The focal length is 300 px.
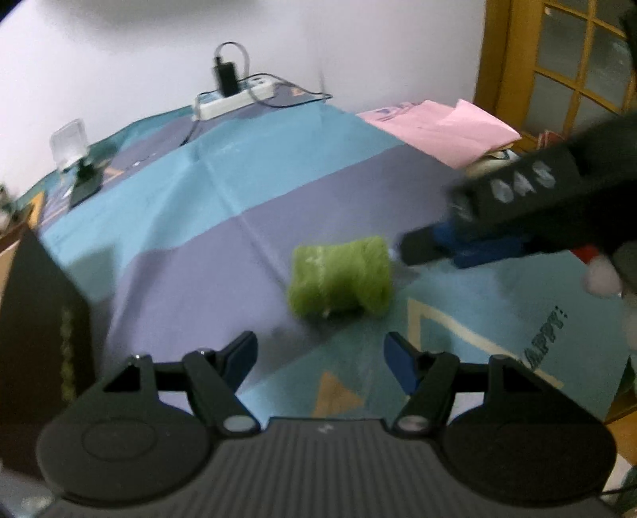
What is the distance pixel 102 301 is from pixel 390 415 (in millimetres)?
265

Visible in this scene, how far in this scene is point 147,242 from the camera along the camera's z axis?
26.1 centimetres

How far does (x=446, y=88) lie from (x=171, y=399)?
1201 mm

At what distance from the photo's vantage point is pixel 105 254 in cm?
26.1

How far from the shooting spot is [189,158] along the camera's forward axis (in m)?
0.360

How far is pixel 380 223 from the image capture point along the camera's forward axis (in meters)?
0.266

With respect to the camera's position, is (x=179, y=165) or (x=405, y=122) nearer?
(x=179, y=165)

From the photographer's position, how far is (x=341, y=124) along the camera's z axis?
0.410 meters

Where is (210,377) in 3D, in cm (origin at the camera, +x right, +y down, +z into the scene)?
(-3.5, 3.3, 7.8)

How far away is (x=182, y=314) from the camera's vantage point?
210 millimetres

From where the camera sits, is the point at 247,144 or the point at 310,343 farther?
the point at 247,144

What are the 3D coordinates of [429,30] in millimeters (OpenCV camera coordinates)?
(327, -758, 693)

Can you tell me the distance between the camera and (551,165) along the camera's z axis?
0.069 m

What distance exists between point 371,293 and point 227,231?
6.18 inches

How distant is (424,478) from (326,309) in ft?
0.502

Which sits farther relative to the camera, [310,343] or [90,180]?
[90,180]

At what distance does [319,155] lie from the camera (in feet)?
1.156

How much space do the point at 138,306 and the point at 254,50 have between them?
0.581 meters

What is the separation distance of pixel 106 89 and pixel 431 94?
998mm

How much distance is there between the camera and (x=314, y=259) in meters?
0.199

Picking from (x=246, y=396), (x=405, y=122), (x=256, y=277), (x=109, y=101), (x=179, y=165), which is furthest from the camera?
(x=405, y=122)

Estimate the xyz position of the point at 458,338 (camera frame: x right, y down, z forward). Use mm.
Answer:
(90, 51, 187)

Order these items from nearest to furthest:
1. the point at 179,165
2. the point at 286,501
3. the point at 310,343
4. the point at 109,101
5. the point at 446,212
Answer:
the point at 286,501 < the point at 310,343 < the point at 446,212 < the point at 179,165 < the point at 109,101
